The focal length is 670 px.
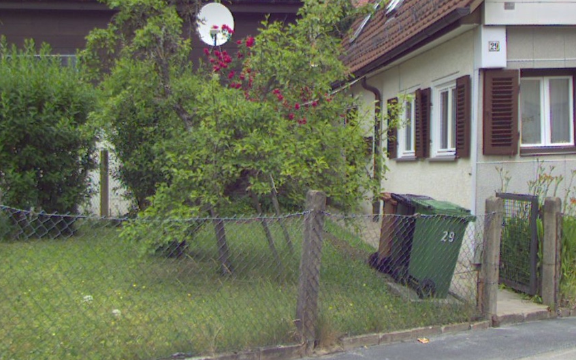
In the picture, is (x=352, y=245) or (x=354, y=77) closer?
(x=352, y=245)

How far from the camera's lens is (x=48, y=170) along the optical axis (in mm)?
8952

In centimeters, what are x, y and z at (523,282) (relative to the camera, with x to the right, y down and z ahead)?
(260, 110, 756)

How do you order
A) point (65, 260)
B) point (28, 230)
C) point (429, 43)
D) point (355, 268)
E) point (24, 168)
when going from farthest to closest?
point (429, 43), point (28, 230), point (24, 168), point (355, 268), point (65, 260)

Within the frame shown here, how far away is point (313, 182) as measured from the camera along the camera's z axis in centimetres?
648

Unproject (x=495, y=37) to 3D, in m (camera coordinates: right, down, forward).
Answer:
(2.61, -1.72, 8.66)

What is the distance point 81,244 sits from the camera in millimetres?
8354

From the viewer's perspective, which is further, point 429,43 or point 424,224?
point 429,43

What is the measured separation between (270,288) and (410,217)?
1.66 metres

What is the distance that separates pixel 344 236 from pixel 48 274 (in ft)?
15.9

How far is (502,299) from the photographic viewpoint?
718 cm

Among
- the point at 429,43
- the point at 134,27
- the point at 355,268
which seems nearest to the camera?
the point at 134,27

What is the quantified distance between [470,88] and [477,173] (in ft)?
3.45

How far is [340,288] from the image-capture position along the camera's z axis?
21.8 feet

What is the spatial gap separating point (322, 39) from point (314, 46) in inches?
4.8

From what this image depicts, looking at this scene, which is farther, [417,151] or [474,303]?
[417,151]

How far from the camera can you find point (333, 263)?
25.3 ft

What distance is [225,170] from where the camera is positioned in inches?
232

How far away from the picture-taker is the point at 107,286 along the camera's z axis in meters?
6.00

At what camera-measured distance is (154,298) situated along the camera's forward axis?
5704 millimetres

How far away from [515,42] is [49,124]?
6.14m

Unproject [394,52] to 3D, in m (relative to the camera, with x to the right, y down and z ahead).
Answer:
(1.76, -2.03, 11.28)

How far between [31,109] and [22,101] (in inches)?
6.0
